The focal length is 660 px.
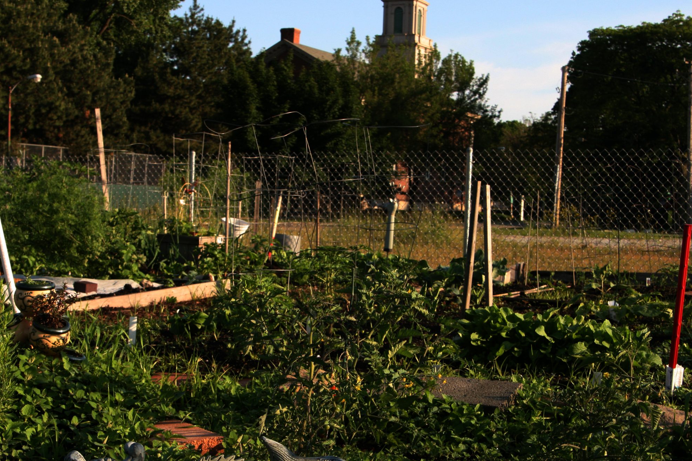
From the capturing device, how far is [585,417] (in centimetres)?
249

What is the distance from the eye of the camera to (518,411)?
3.27 meters

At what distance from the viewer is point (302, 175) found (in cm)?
770

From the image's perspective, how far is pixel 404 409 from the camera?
10.5 ft

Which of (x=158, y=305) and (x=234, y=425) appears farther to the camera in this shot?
(x=158, y=305)

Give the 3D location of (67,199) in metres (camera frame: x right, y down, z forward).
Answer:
(-3.03, -0.34, 7.02)

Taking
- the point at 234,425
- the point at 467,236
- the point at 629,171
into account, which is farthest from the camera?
the point at 629,171

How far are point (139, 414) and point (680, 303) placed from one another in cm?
280

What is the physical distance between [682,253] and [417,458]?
6.20 ft

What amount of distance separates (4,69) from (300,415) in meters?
27.3

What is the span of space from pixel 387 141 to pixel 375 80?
743cm

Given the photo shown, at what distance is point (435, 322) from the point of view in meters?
5.13

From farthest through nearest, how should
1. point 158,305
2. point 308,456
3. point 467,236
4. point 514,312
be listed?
point 467,236 > point 158,305 > point 514,312 > point 308,456

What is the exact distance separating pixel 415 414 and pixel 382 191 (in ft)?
30.1

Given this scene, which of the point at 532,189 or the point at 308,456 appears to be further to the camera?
the point at 532,189

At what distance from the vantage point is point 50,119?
2666 centimetres

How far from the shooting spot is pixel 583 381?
2762mm

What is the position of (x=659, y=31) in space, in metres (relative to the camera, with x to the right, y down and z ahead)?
(14.63, -9.30, 31.87)

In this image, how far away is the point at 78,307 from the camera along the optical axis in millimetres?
5184

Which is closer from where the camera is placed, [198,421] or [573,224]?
[198,421]

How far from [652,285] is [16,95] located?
25.0m

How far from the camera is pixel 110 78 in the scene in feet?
94.6

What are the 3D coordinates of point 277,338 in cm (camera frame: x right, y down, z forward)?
(-30, 47, 280)
